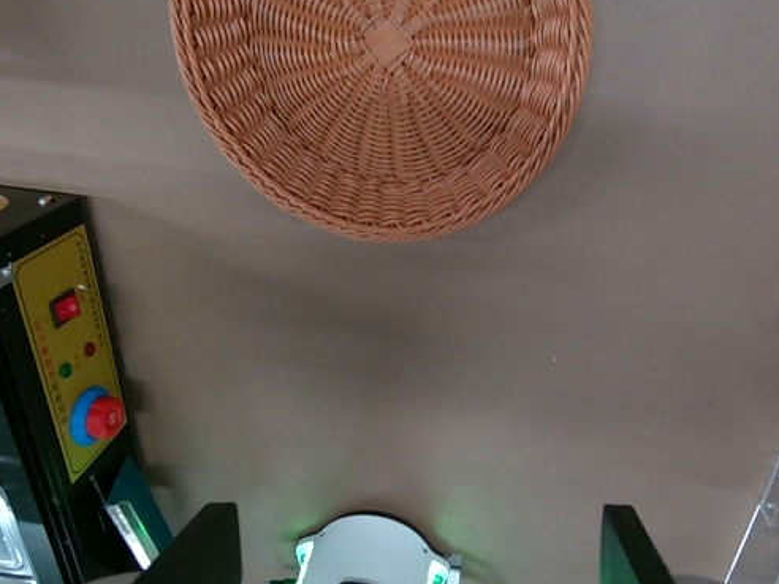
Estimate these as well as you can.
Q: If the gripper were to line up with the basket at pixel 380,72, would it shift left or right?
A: left
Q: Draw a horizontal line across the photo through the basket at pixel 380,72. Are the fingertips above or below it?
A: below
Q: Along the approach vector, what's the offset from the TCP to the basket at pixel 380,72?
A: 0.349 meters
